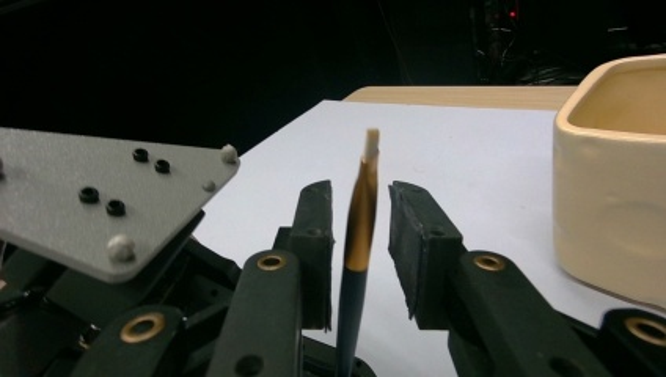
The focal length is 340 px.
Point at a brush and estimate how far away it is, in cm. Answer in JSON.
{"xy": [362, 225], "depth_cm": 8.6}
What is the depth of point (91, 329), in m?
0.11
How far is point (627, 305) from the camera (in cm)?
19.2
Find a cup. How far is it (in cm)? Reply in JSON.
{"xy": [610, 204], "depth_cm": 16.1}
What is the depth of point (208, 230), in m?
0.42
